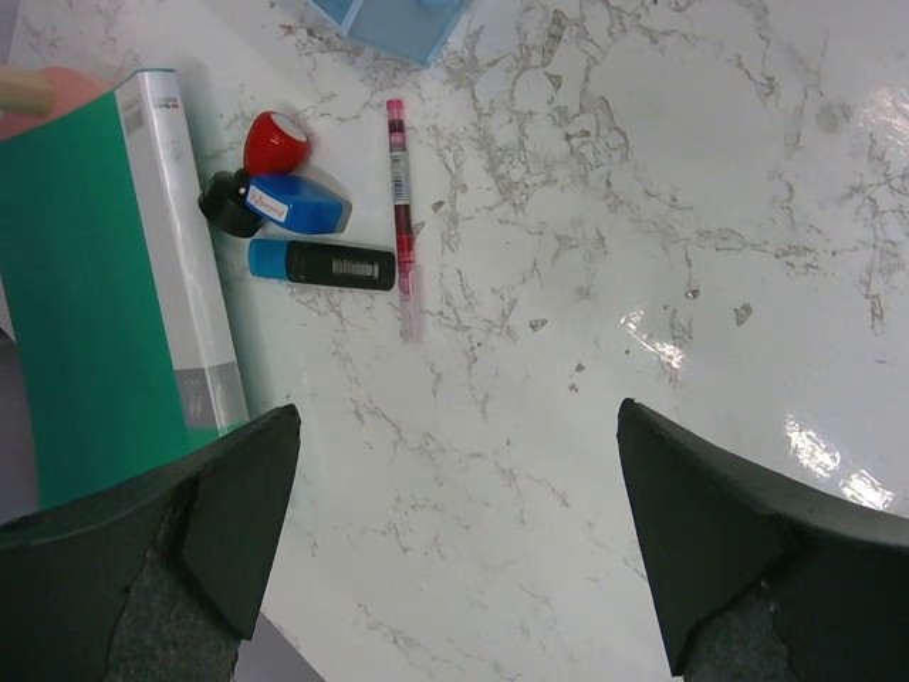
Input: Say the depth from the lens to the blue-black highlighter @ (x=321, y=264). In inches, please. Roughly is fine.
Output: 14
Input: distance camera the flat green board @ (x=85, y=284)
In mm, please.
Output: 415
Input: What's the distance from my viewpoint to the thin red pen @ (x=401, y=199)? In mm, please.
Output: 324
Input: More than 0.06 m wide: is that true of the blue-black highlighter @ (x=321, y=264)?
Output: no
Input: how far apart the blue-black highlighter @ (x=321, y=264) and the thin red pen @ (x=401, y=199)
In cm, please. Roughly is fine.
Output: 7
